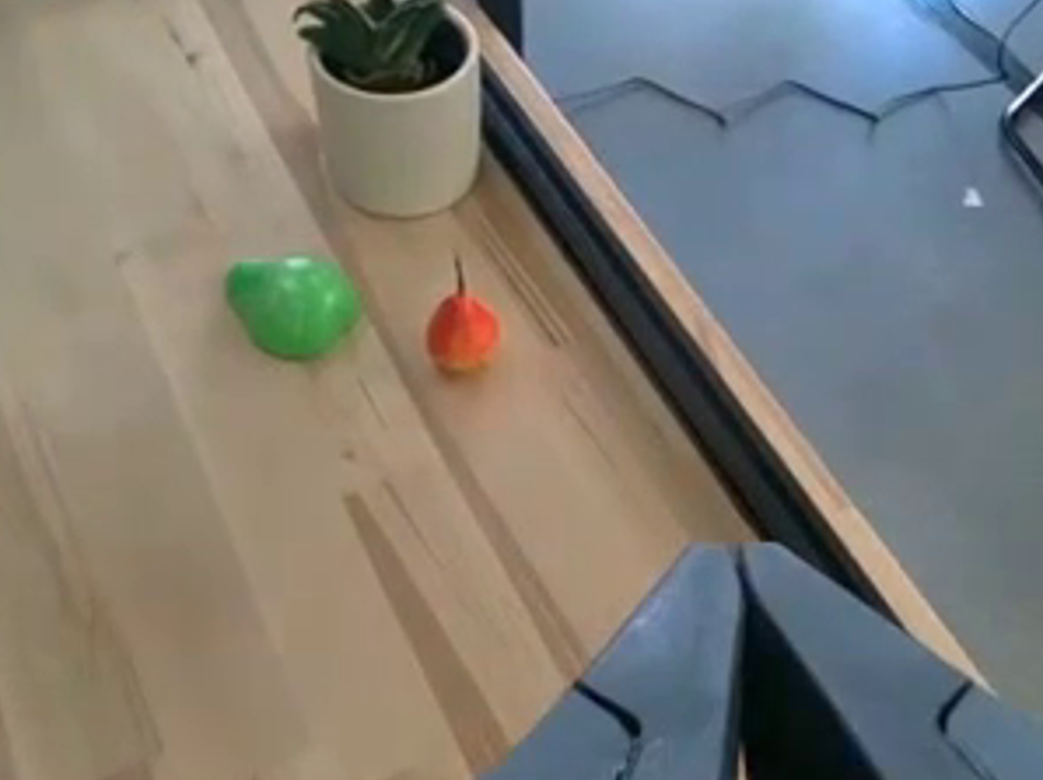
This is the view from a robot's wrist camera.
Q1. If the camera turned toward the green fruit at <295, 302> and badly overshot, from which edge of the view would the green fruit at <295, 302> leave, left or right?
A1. Right.

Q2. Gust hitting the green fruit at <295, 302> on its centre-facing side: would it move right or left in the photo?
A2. Left.

